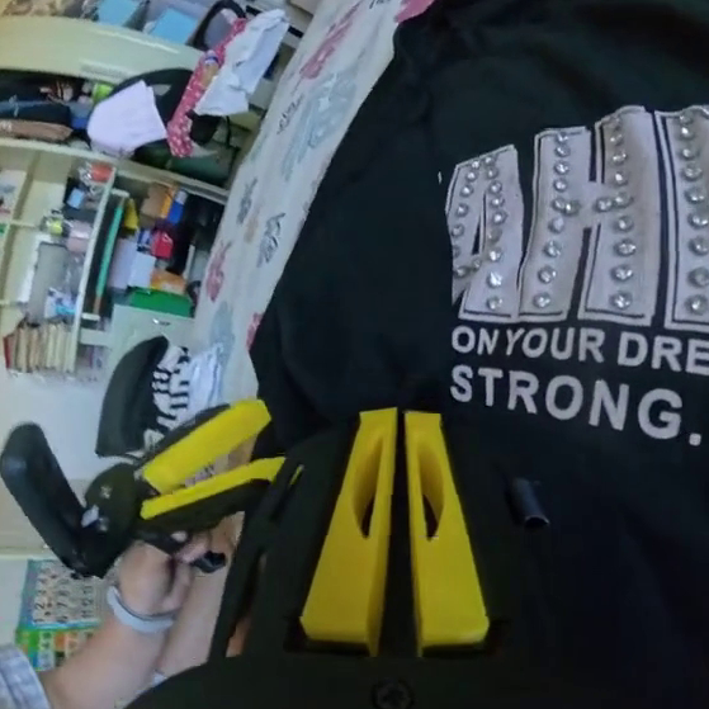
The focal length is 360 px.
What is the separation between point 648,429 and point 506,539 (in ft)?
0.260

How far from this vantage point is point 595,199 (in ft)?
0.430

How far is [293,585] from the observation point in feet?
0.197

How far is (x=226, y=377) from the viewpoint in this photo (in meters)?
0.479

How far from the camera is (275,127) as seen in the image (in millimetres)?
559

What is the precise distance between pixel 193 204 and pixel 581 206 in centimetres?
226.2

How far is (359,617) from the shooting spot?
5.3cm

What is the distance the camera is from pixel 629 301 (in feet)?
0.365

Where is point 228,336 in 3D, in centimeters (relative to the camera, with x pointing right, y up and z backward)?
(-17.8, 2.9, -49.7)

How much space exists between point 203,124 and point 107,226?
3.837 ft

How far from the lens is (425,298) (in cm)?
19.1

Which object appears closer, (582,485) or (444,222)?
(582,485)

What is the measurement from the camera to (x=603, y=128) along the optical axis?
130mm

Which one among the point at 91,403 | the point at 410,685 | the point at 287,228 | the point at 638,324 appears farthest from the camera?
the point at 91,403

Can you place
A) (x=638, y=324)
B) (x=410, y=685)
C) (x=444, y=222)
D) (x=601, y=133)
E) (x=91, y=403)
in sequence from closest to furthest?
(x=410, y=685) → (x=638, y=324) → (x=601, y=133) → (x=444, y=222) → (x=91, y=403)

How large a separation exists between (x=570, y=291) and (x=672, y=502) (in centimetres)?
9.3

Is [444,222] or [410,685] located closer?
[410,685]

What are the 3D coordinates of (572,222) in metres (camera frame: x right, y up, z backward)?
(0.095, 0.064, -0.139)

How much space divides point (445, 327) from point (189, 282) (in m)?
2.596

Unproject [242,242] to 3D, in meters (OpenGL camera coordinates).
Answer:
(-0.171, 0.173, -0.532)

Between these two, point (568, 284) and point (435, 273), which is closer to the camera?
point (568, 284)

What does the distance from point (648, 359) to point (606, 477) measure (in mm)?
47

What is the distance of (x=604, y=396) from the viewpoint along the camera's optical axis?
0.367ft
